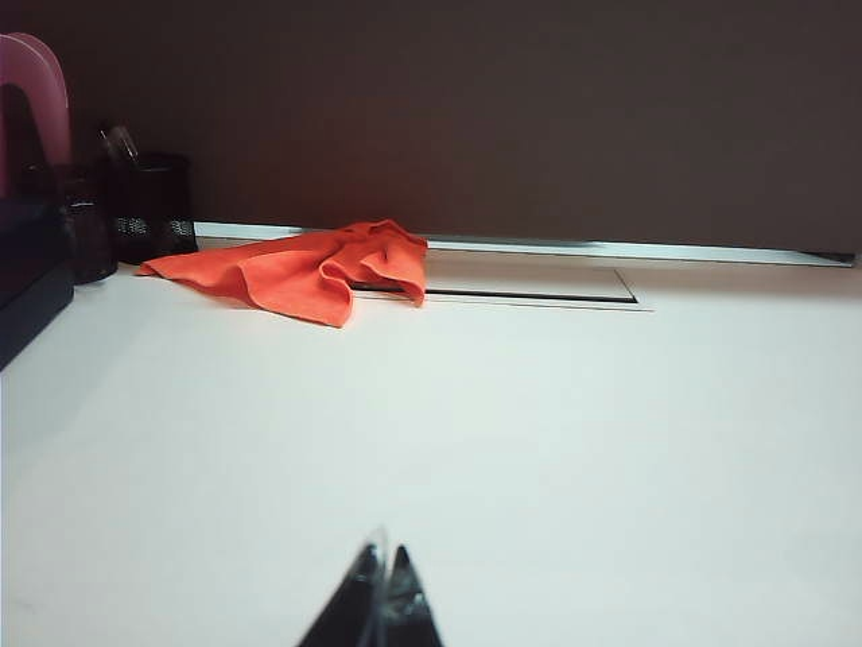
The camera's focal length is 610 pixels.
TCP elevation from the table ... 162 mm
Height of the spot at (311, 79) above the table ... 179 mm
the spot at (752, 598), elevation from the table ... 0 mm
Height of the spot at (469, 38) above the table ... 224 mm
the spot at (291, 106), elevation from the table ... 152 mm
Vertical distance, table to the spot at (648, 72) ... 203 mm
